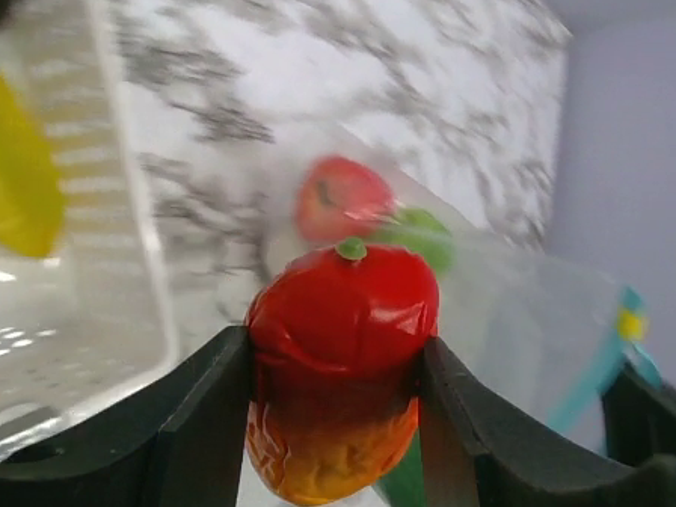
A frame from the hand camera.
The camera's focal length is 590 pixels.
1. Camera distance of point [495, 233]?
75.6 cm
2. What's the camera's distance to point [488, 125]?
72.6 cm
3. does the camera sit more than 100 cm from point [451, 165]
nope
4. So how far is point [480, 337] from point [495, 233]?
44.4 cm
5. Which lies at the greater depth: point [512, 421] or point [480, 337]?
point [480, 337]
